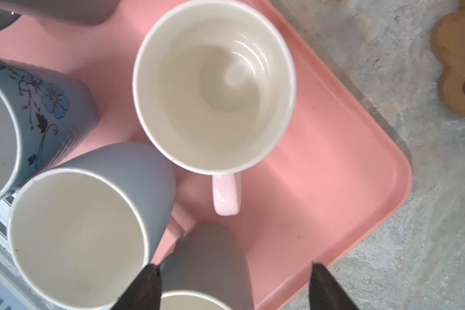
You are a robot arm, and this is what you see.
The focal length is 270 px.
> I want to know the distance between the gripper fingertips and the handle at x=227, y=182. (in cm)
6.7 cm
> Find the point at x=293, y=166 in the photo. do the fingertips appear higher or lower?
lower
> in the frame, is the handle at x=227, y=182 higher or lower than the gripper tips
higher
